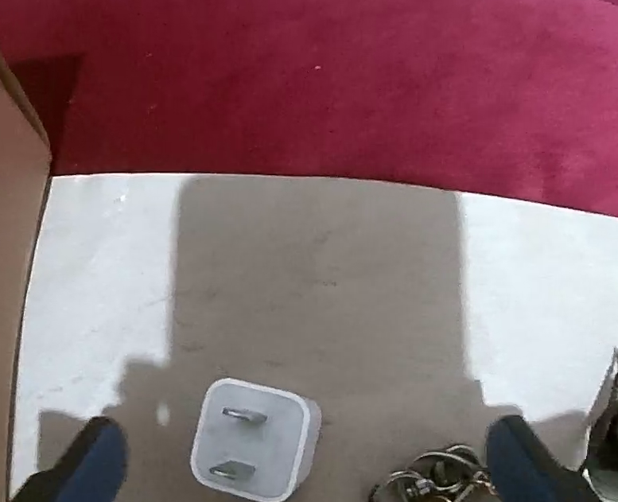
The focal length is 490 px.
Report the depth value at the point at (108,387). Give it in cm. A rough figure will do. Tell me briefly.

It's 14 centimetres away.

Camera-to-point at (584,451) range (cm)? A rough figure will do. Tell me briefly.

About 13 centimetres.

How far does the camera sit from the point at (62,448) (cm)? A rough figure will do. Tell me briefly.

The depth is 14 centimetres.

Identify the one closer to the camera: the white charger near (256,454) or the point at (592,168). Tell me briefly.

The white charger near (256,454), by the look of it.

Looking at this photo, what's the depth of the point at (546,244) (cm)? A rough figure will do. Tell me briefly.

The depth is 15 centimetres.

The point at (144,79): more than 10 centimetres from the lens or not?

yes

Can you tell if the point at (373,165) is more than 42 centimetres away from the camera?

no

